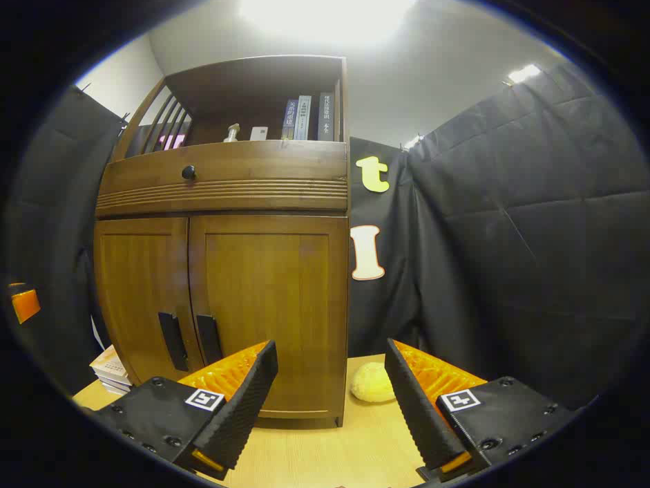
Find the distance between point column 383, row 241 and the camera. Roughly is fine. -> 1282 mm
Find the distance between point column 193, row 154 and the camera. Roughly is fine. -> 340 mm
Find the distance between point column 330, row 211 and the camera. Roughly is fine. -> 370 mm
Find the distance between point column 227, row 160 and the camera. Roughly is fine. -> 350 mm
